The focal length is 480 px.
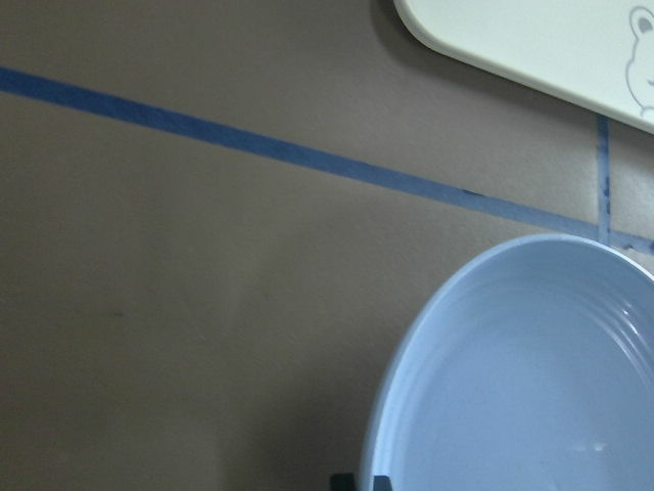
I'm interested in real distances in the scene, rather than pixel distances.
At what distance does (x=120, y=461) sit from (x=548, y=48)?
1.036 ft

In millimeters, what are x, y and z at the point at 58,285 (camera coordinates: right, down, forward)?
(-101, 14, 178)

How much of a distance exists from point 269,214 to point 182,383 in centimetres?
7.9

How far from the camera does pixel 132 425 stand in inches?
7.04

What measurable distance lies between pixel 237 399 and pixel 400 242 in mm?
108

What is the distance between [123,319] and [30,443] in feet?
0.17

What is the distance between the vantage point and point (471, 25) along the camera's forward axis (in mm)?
271

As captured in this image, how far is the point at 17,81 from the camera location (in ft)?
0.60

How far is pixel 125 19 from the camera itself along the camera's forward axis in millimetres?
204

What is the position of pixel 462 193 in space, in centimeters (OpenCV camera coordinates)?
(7.3, -2.9, 25.6)

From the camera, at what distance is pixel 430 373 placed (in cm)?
19.0

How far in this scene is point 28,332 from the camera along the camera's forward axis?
0.17 meters

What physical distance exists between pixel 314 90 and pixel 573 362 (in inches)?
7.03

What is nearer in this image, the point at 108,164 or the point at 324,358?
the point at 108,164

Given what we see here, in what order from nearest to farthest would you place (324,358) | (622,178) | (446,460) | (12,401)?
(12,401)
(446,460)
(324,358)
(622,178)

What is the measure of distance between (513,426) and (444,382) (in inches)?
1.68

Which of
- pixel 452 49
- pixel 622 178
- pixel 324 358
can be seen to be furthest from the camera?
pixel 622 178

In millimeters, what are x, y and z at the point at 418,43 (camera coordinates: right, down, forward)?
(50, -112, 261)

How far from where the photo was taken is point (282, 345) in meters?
0.21

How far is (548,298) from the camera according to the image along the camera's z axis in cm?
21.5

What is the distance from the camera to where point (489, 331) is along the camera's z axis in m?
0.21

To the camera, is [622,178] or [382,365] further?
[622,178]
